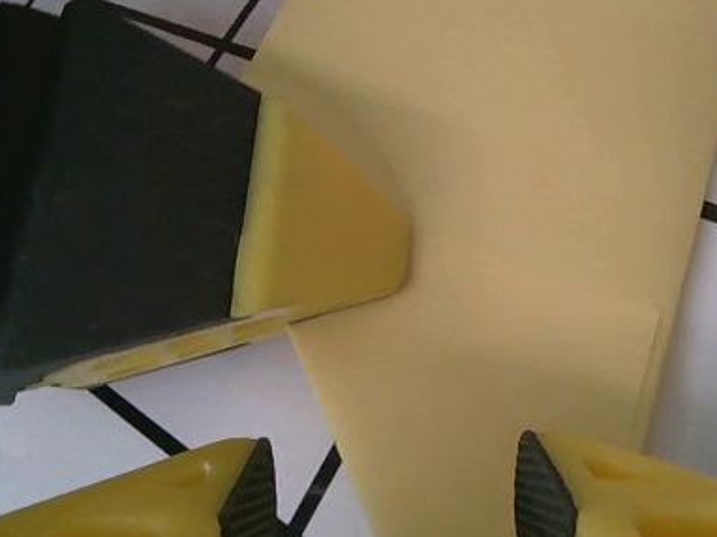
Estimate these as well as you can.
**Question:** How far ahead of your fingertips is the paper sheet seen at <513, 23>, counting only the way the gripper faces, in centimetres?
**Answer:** 11.7 cm

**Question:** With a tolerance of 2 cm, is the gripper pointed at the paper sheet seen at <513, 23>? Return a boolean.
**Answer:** False

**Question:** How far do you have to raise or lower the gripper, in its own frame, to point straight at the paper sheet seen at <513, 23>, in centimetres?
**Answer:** Up by 3.0 cm

